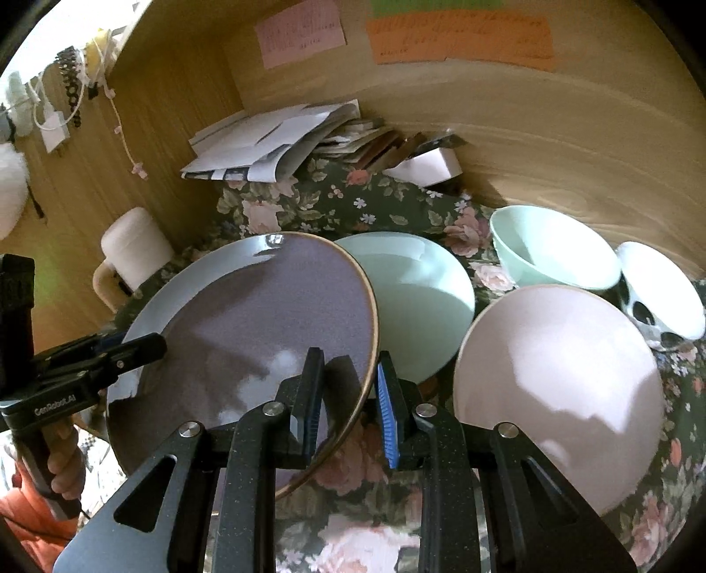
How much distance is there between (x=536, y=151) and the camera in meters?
0.214

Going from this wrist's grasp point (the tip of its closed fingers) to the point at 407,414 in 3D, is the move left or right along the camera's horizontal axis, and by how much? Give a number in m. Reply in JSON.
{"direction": "right", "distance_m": 0.017}

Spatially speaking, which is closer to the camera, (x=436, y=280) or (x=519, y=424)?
(x=519, y=424)

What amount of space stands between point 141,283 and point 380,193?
30.2 centimetres

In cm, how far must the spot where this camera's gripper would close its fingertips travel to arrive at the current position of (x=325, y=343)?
1.6

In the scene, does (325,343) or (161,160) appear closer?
(325,343)

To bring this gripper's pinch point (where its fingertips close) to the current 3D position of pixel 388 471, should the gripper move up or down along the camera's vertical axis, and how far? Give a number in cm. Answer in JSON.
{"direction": "down", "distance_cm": 7.9}

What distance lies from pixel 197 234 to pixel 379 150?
291mm

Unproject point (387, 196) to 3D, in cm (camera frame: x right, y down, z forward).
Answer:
(3.9, -9.2, 24.7)

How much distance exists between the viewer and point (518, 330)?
0.529ft

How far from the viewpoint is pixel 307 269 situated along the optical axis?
16.7 centimetres

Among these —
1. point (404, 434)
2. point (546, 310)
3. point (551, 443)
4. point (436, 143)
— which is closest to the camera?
point (404, 434)

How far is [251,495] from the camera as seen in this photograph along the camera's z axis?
0.044 meters

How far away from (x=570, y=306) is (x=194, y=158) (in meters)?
0.489

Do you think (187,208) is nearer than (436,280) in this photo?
No

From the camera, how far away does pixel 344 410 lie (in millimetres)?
99

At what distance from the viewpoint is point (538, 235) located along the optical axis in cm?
24.7

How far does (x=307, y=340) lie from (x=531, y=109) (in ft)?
1.002

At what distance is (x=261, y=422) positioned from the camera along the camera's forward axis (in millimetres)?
70

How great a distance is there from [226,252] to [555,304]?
0.835ft

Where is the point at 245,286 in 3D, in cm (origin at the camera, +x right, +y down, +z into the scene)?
(-7.1, -0.4, 18.4)

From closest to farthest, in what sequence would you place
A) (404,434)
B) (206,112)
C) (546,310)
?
1. (404,434)
2. (546,310)
3. (206,112)

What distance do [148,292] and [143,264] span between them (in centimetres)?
3.5

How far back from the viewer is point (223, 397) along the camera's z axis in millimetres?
134

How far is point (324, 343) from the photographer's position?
130 millimetres

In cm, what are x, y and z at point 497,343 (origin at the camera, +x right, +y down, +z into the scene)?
(10.0, 3.4, 15.8)

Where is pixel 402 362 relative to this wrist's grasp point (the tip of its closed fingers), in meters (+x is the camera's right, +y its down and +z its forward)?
(0.042, 0.017, 0.073)
